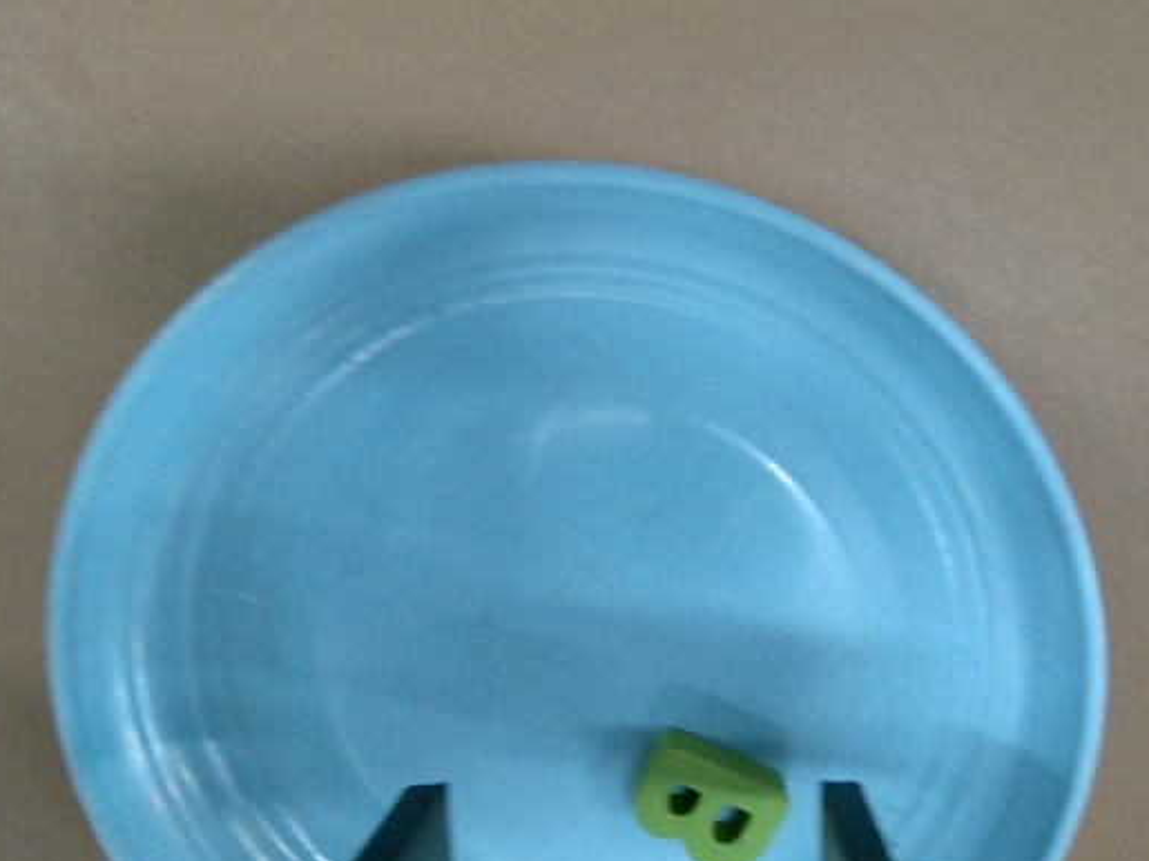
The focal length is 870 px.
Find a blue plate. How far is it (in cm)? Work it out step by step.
Pixel: (529, 467)
Edges: (52, 598), (1098, 598)
Apparent size = 1098 − 52 = 1046 px
Physical size ≈ 19.2 cm
Distance from the camera = focal length × physical size ÷ apparent size = 870 × 19.2 ÷ 1046 = 16.0 cm
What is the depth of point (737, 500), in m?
0.171
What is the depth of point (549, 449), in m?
0.170
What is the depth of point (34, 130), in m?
0.163
